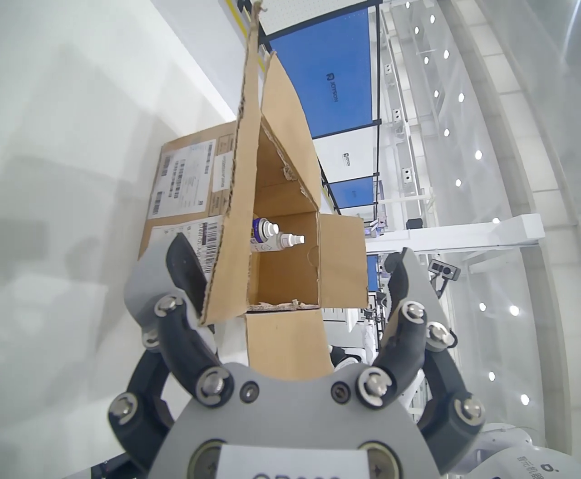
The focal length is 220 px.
Is pixel [307, 7] or pixel [273, 438] the nearer one?
=> pixel [273, 438]
What's the depth of pixel [116, 39] in this frame (millimeters)? Leave out the unit.
=> 246
What's the as-the-crow-flies distance from pixel [310, 235] to pixel [116, 39] (millimeters)? Leave out the unit.
=> 448
Pixel [302, 347] nearer to the lens than pixel [310, 235]? Answer yes or no.
=> yes
Along the viewing direction, how far away is pixel [179, 82] (millimeters)? Leave out the unit.
=> 343
Find the distance between pixel [273, 438] and pixel [302, 347]. (Unit: millimeters) Leave out the unit.
=> 287
Estimate the camera's range to pixel [474, 161]. (Unit: millimeters) Leave out the unit.
=> 4974
